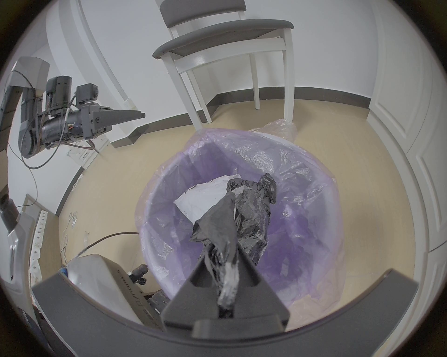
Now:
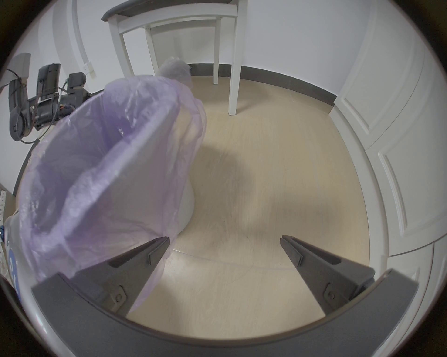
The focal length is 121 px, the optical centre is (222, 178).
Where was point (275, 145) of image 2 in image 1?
[332, 166]
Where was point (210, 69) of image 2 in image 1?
[246, 94]
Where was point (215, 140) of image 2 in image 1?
hidden
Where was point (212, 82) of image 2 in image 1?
[254, 108]
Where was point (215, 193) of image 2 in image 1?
hidden
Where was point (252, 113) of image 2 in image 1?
[304, 136]
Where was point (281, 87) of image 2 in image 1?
[317, 100]
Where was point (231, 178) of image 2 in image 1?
hidden
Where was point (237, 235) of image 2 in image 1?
hidden
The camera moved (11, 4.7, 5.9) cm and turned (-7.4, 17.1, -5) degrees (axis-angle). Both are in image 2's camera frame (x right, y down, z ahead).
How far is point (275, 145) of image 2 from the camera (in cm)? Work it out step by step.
In image 1: (332, 166)
Lens distortion: too large to triangulate
Depth by eye ≈ 38.3 cm
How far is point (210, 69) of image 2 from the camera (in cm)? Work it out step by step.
In image 1: (246, 94)
Lens distortion: too large to triangulate
Depth by eye ≈ 65.5 cm
